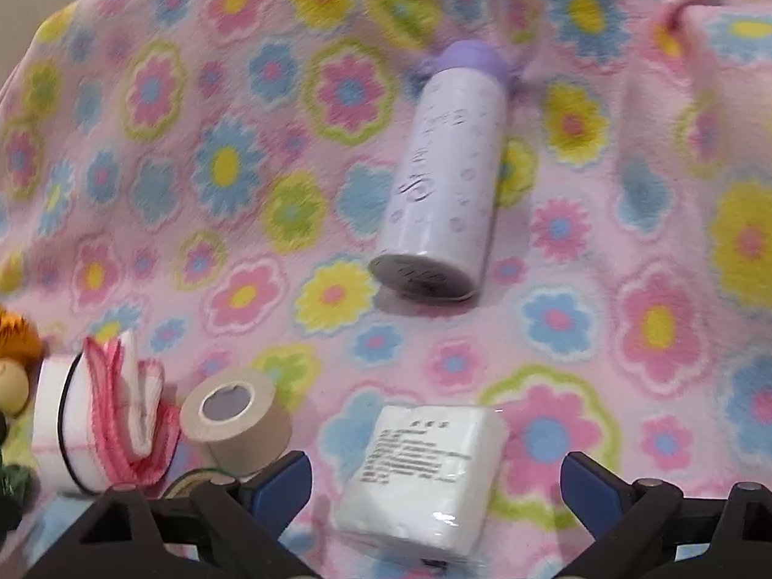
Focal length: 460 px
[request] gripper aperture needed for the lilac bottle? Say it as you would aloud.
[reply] six centimetres
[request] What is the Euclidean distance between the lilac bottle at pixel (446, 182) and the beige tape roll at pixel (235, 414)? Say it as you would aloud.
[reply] sixteen centimetres
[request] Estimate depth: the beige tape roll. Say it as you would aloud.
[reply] eighteen centimetres
